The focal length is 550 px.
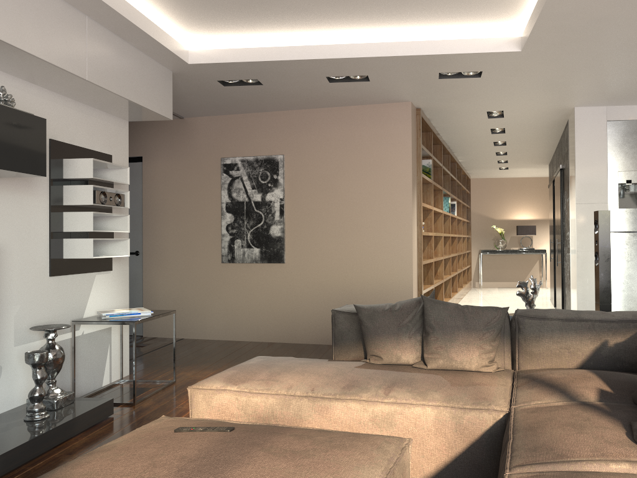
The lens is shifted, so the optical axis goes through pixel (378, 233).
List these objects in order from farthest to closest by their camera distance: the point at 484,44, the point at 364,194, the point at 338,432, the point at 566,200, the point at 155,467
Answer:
the point at 566,200 → the point at 364,194 → the point at 484,44 → the point at 338,432 → the point at 155,467

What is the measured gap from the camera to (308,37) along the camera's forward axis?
4.29 metres

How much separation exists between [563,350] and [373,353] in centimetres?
100

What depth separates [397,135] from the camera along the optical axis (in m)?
5.59

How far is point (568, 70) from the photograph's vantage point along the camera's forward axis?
4.58 meters

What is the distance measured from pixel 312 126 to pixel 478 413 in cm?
414

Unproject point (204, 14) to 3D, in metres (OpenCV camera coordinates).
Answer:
(-1.22, -1.54, 3.84)

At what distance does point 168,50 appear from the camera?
4.01 meters

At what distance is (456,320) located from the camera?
2.87 m

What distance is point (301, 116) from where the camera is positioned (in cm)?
586

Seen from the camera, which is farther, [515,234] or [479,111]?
[515,234]

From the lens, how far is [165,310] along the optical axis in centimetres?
422

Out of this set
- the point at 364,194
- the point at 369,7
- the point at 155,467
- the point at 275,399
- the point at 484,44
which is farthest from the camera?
the point at 364,194

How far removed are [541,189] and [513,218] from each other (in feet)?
2.95

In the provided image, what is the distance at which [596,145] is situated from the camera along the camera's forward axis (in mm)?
5814

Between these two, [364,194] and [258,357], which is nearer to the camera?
[258,357]

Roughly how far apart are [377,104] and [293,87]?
1.00 m

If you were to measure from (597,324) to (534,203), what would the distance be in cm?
987

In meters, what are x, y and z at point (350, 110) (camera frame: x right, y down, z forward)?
(-0.29, -1.29, 5.72)

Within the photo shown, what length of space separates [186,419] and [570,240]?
5244 millimetres

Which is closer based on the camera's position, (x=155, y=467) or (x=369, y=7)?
(x=155, y=467)

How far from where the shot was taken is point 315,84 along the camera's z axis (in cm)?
494

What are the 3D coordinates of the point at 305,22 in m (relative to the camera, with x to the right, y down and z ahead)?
(-0.53, -1.54, 3.99)
